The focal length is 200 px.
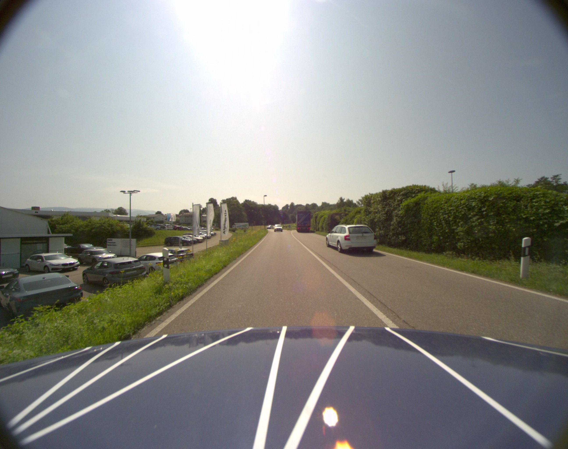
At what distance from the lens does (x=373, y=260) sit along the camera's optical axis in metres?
8.73

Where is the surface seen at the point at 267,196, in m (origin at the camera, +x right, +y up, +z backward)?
(-4.12, 6.92, -45.10)

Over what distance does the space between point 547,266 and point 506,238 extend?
1.05 m

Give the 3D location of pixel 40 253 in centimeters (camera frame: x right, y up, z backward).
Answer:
(-2299, -256, -1876)

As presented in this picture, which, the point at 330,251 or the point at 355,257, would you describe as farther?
the point at 330,251

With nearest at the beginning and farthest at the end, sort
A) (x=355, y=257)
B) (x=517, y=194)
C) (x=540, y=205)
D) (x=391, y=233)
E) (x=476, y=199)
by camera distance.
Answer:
(x=540, y=205) → (x=517, y=194) → (x=476, y=199) → (x=355, y=257) → (x=391, y=233)

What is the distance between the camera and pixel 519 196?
6238 mm

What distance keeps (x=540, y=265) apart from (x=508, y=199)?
206cm

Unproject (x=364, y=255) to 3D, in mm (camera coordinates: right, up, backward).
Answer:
(4039, -1447, -10105)

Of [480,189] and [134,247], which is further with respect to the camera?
[134,247]

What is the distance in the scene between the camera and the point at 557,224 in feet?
17.6

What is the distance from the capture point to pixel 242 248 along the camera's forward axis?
1247 centimetres

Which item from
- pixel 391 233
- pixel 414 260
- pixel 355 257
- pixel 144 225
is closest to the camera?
pixel 414 260

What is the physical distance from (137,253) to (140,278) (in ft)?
60.9

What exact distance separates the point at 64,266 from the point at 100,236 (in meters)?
24.2

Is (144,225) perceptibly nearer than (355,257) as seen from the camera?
No

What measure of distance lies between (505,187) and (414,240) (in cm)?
360

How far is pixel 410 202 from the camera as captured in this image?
397 inches

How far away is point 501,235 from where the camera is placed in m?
6.20

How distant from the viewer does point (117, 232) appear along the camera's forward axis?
36.2 meters

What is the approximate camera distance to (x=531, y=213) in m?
5.78

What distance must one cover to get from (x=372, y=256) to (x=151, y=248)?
34.4 meters

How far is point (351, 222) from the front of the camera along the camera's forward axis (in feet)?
65.9
